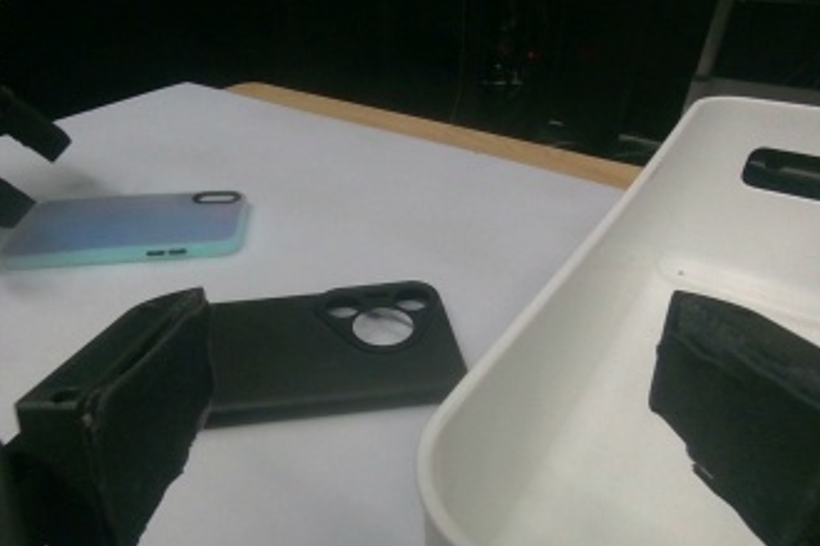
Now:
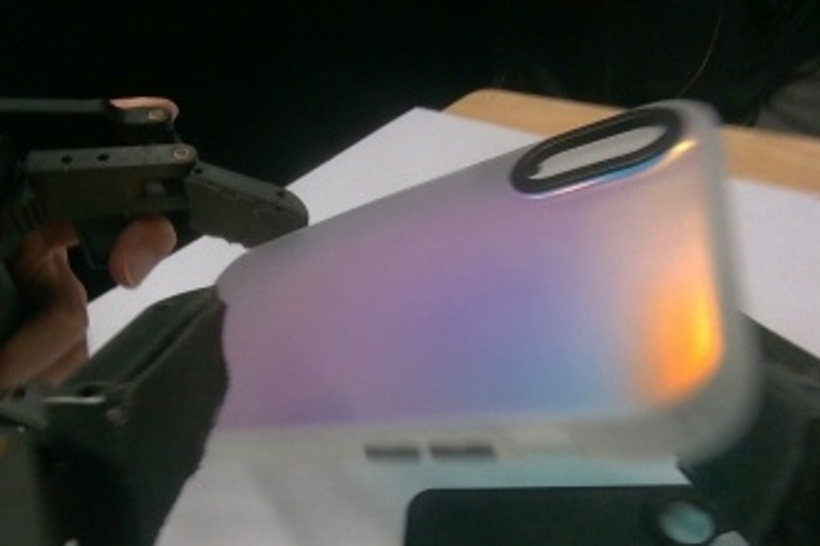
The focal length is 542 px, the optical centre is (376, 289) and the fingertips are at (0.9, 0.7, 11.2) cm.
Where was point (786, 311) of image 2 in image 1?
[463, 218]
